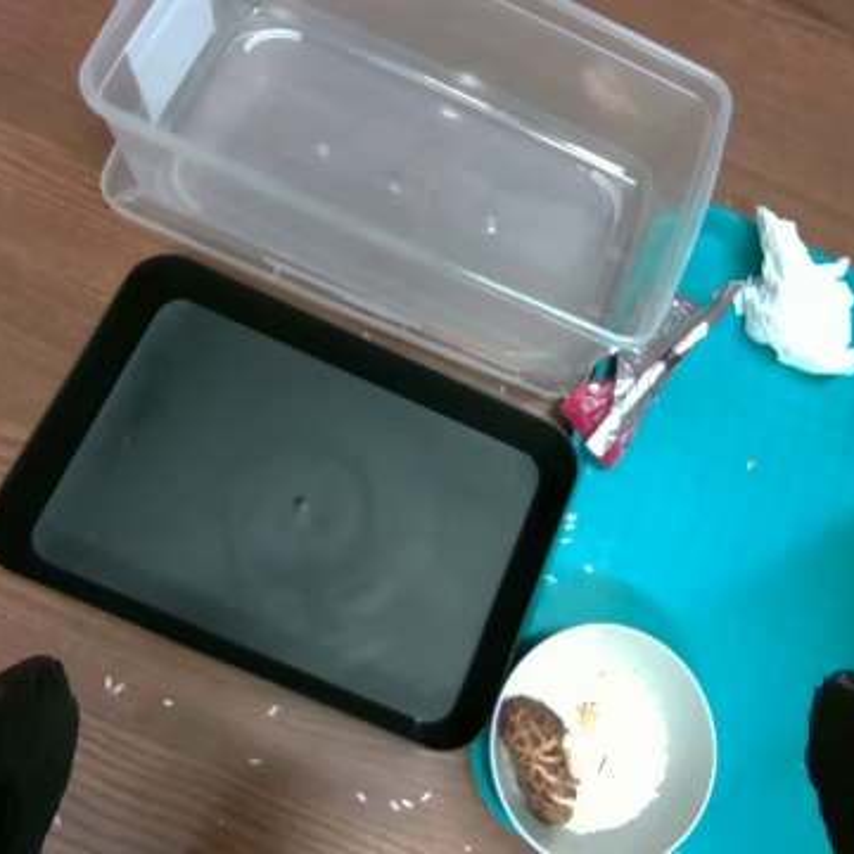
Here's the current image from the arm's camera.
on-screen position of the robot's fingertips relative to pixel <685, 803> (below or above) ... Above.
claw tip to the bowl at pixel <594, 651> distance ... 0.363 m.
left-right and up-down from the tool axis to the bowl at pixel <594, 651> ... Right: 0.084 m, down: 0.232 m.
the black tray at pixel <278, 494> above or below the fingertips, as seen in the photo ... Above.
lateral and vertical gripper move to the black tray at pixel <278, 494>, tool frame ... Left: 0.093 m, down: 0.150 m.
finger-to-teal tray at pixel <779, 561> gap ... 0.440 m.
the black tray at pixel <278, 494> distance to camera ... 0.431 m.
